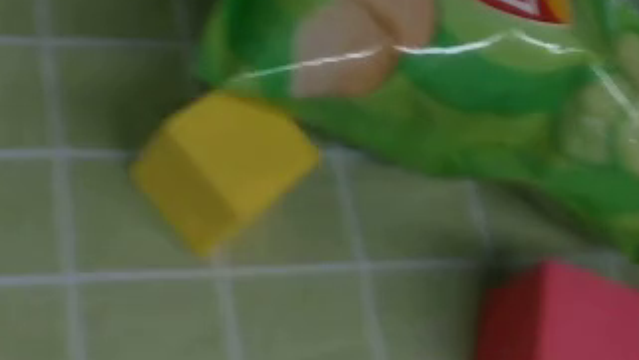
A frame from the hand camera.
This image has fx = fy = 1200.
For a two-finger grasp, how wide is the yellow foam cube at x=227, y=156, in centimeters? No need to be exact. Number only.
5
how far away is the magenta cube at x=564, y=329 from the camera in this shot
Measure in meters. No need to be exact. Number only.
0.36
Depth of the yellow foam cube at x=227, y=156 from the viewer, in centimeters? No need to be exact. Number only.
35
